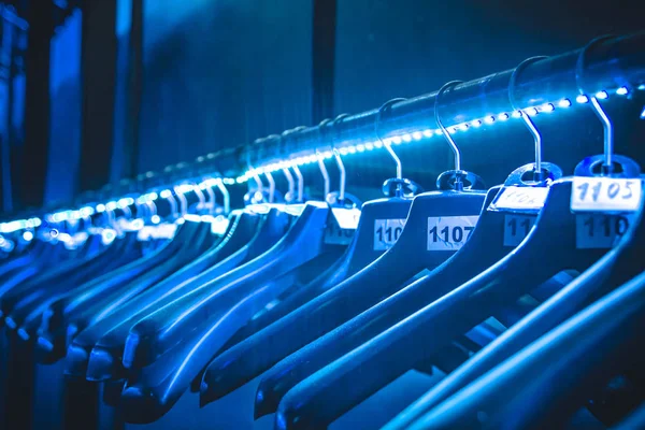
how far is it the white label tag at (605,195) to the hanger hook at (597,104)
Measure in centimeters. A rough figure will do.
7 cm

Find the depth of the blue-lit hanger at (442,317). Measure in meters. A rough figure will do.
0.58 m

